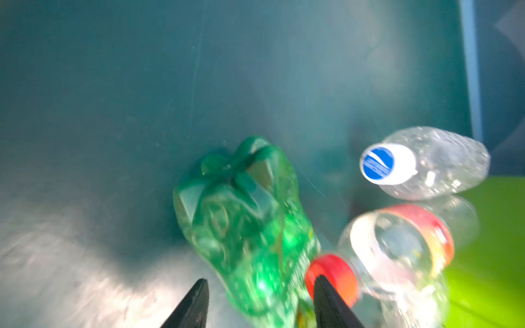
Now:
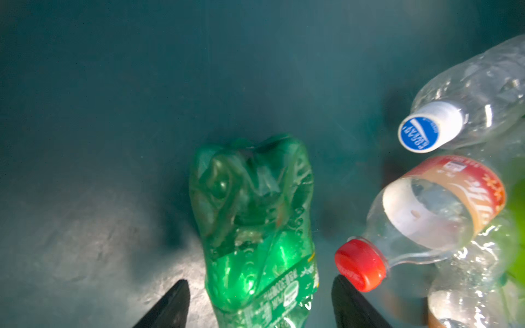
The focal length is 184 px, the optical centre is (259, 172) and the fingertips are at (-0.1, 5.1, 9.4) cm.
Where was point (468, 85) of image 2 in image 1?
[425, 149]
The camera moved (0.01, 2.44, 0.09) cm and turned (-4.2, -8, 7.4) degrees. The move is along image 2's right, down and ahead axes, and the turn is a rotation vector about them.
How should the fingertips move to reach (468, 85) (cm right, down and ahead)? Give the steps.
In image 1: (425, 149)
Lens distortion: small, but non-square pixels can throw off triangulation
Depth by eye ≈ 12.8 cm
Right of the camera ≈ 14.6 cm
Down from the camera ≈ -5.7 cm
Offset = (right, down, depth) - fingertips = (14.6, -5.7, 12.8) - (-0.1, 5.1, 9.4) = (14.7, -10.8, 3.4) cm
If I closed now, would that point be between the fingertips? no
